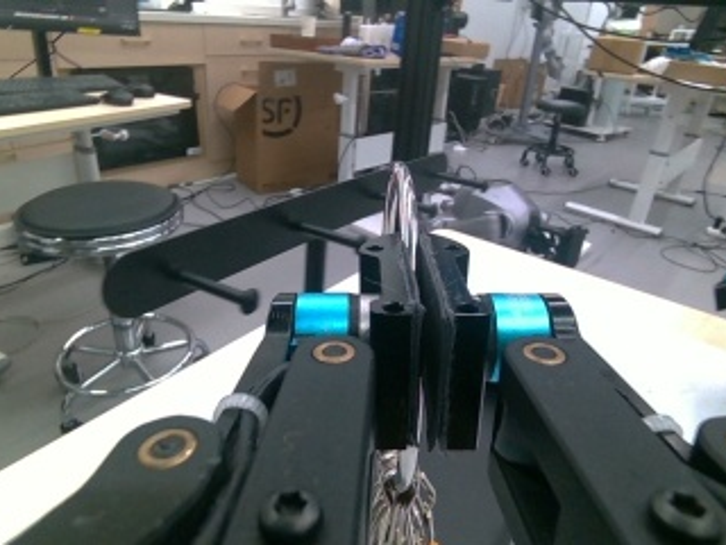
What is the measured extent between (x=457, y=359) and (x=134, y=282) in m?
0.130

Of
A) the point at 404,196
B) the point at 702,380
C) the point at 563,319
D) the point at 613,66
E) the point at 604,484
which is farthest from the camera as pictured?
the point at 613,66

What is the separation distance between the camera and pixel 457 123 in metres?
3.660

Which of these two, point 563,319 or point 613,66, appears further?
point 613,66

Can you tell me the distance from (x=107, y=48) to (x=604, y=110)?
388.9 cm

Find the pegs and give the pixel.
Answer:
[218,289]

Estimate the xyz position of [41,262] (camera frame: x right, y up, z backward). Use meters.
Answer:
(-1.178, 0.037, -1.801)

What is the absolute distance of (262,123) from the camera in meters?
2.372

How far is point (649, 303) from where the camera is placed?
22.31 inches

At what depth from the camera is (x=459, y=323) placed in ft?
0.264

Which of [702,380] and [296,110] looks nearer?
[702,380]

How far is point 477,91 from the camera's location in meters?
3.647

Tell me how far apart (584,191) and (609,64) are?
2.619ft

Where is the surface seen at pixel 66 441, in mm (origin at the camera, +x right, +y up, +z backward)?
(-213, -122, -352)

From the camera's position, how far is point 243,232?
0.205 metres

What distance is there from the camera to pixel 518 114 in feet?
12.849

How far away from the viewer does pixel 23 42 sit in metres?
1.858

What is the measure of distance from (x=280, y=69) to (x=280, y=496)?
248.4 cm
